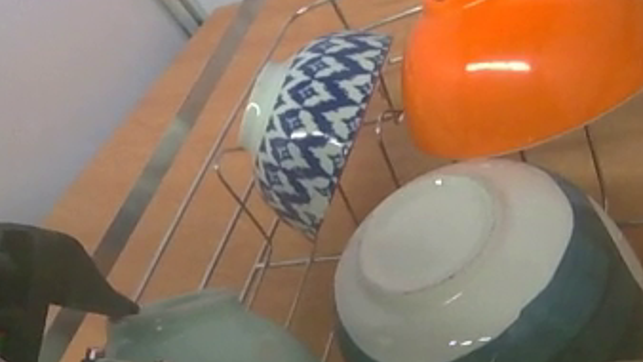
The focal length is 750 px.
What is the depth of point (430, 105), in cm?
31.8
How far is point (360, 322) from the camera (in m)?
0.27
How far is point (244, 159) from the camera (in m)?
0.58
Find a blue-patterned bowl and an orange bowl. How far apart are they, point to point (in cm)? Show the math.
Blue-patterned bowl: at (311, 98), depth ≈ 35.4 cm
Orange bowl: at (539, 33), depth ≈ 27.6 cm
Difference across the image ≈ 7.6 cm
Depth difference = 35.4 − 27.6 = 7.8 cm
Total distance = √(difference across the image² + depth difference²) = √(7.6² + 7.8²) = 10.9 cm
